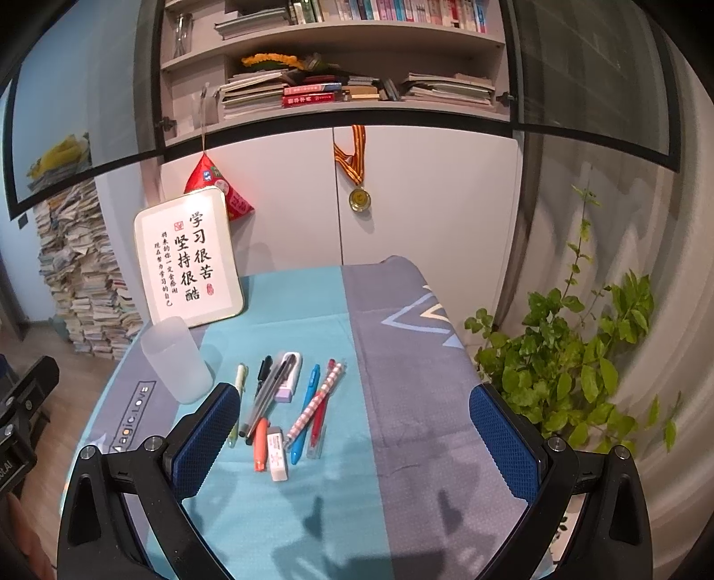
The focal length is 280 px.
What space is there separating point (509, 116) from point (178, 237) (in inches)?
33.94

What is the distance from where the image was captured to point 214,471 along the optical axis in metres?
0.225

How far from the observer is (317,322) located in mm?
434

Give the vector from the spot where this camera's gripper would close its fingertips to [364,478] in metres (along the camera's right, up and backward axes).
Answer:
(0.008, -0.130, -0.097)

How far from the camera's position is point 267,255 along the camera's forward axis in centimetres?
75.3

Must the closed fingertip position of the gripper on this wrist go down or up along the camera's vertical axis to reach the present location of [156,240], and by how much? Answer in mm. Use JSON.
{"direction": "up", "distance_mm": 153}

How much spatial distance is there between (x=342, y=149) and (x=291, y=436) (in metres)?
0.624

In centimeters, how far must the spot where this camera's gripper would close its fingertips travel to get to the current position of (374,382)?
21.4

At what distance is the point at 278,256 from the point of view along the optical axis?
759mm

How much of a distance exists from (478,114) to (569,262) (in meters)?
0.460

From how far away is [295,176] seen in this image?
63.3 centimetres

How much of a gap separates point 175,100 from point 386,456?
3.319 ft

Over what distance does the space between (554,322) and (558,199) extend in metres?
0.414

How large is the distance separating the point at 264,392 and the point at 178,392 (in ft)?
0.391

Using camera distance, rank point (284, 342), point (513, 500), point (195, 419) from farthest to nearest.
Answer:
point (284, 342)
point (513, 500)
point (195, 419)

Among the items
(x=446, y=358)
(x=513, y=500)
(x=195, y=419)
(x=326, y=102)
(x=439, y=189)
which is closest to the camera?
(x=195, y=419)

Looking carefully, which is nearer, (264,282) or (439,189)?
(264,282)

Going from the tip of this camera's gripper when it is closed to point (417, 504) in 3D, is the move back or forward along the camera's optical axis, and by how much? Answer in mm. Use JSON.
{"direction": "forward", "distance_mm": 69}

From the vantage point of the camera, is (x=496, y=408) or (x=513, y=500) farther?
(x=513, y=500)

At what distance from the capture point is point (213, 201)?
41.8 cm

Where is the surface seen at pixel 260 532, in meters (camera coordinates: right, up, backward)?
(-0.085, -0.208, -0.175)

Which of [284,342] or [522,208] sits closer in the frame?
[284,342]

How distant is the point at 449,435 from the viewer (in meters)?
0.259

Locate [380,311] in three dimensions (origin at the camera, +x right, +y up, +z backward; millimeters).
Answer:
(43, -11, -451)

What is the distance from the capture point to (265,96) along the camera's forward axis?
1.804 feet

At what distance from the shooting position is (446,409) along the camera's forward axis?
28.8 cm

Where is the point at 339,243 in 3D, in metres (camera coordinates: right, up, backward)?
(-0.041, 0.169, -0.745)
